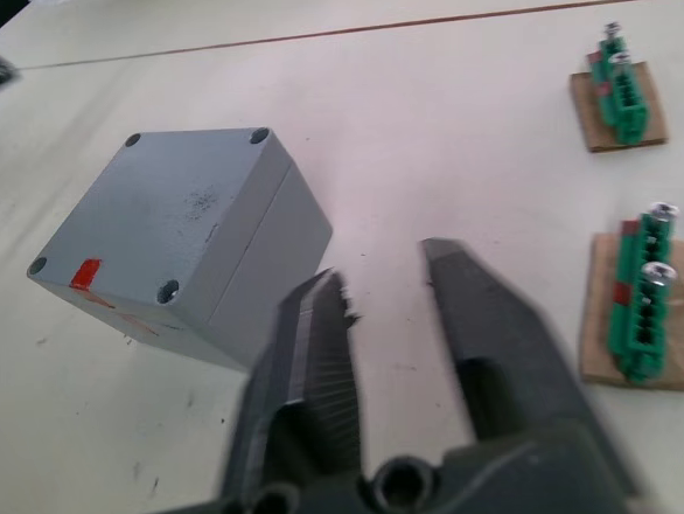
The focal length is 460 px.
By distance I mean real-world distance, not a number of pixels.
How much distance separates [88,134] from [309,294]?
321 mm

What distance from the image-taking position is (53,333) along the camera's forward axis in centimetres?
22.1

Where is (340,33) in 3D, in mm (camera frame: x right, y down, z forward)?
(-1, -134, 271)

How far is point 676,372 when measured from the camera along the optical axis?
4.68 inches

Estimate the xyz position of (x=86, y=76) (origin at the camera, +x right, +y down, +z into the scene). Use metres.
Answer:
(-0.218, -0.154, 0.388)

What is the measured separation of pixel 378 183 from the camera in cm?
19.1

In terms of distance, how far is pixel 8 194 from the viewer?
1.055ft

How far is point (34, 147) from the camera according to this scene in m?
0.35

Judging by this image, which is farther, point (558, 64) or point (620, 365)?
point (558, 64)

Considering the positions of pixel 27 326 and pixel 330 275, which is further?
pixel 27 326

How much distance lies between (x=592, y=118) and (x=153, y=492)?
0.719 feet

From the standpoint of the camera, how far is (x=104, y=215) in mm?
166

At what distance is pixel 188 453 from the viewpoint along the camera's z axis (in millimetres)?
168

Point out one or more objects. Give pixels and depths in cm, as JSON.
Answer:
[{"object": "lid", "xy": [154, 221], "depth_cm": 15.1}]

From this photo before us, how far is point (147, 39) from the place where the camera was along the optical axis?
386 millimetres

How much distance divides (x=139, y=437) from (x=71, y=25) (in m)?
0.48

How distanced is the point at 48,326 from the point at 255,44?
0.21 metres

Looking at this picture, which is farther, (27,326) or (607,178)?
(27,326)
